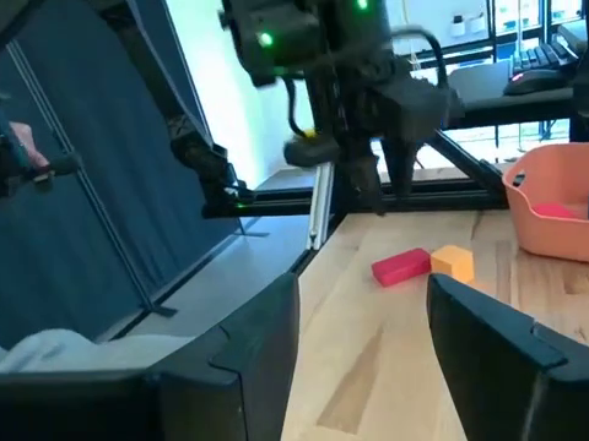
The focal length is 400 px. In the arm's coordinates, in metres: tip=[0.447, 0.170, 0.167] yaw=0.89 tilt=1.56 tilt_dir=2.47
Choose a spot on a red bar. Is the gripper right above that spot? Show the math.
Red bar: at (400, 267)
Where the gripper would land: below the image
Error right in the image ≈ 0.032 m
Error up in the image ≈ 0.275 m
Image right, in the arm's axes = (cos(yaw), sin(yaw)) = (cos(0.89), sin(0.89)) = (0.629, 0.777)
Image up, in the arm's axes = (-sin(yaw), cos(yaw)) = (-0.777, 0.629)
Move = error right * image right + error up * image up = 0.032 * (0.629, 0.777) + 0.275 * (-0.777, 0.629) = (-0.194, 0.198) m
Goal = tip + move = (0.447, 0.170) + (-0.194, 0.198) = (0.253, 0.368) m
Distance to move = sqrt((-0.194)^2 + 0.198^2) = 0.277 m
Lined up (within 0.02 m)? 0.277 >= 0.02, so no
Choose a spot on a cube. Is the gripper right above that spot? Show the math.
Cube: at (453, 261)
Where the gripper would land: below the image
Error right in the image ≈ 0.080 m
Error up in the image ≈ 0.243 m
Image right, in the arm's axes = (cos(yaw), sin(yaw)) = (cos(0.89), sin(0.89)) = (0.629, 0.777)
Image up, in the arm's axes = (-sin(yaw), cos(yaw)) = (-0.777, 0.629)
Move = error right * image right + error up * image up = 0.080 * (0.629, 0.777) + 0.243 * (-0.777, 0.629) = (-0.138, 0.215) m
Goal = tip + move = (0.447, 0.170) + (-0.138, 0.215) = (0.309, 0.385) m
Distance to move = sqrt((-0.138)^2 + 0.215^2) = 0.255 m
Lined up (within 0.02 m)? 0.255 >= 0.02, so no
